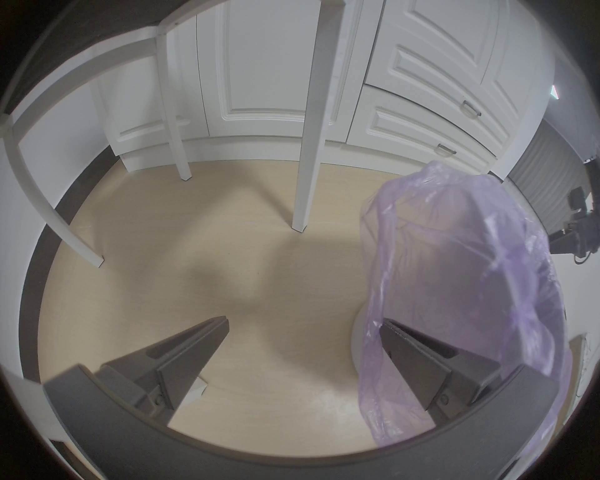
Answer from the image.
What's the distance between the point at (180,131) and the point at (212,336)? (in millimeters) 545
How far back is the point at (379,161) relative to the point at (188,212), as seen by the camera? (in millimeters) 165
Tell which is farther away: the point at (212,336) or the point at (261,173). point at (261,173)
how far away is the point at (348,349) from the camera in this shot
(in millimeters) 218
Camera-to-point at (328,359) range? (in millimeters) 208
From this vantage point, how far off is the point at (180,131)? (in millimeters) 344
